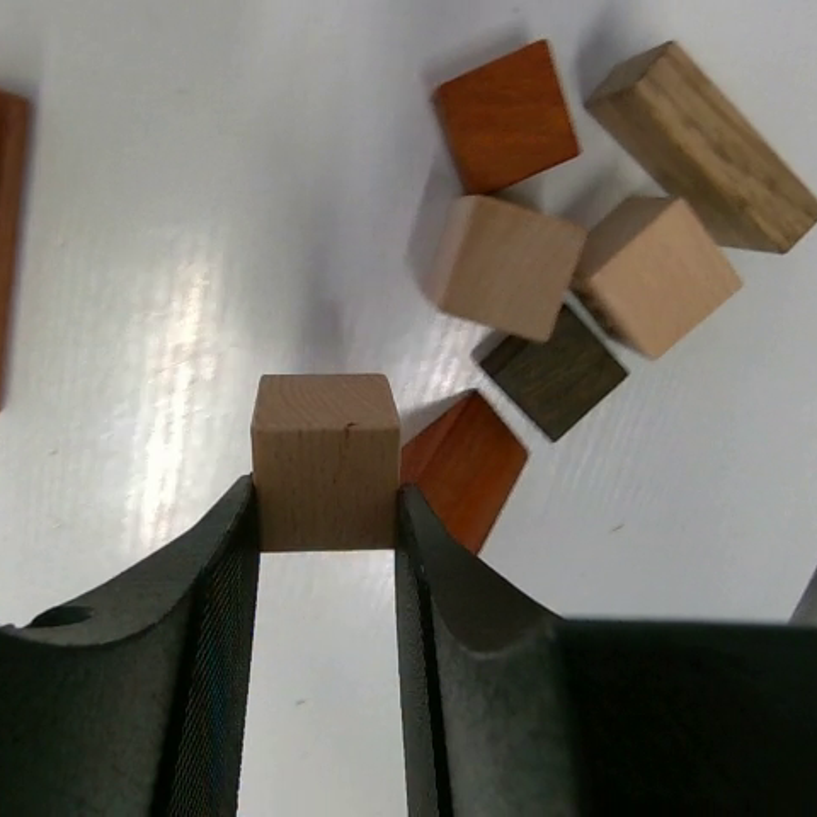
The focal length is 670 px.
Sweeping your eyes across the image from right to left, which do you reach first, the reddish block near (465, 468) or the light tan cube near (322, 457)?
the reddish block
Drawing a vertical divider line midway between the reddish block near (465, 468) and the light tan cube near (322, 457), which side of it is the reddish block near (465, 468) on, right or left?
right
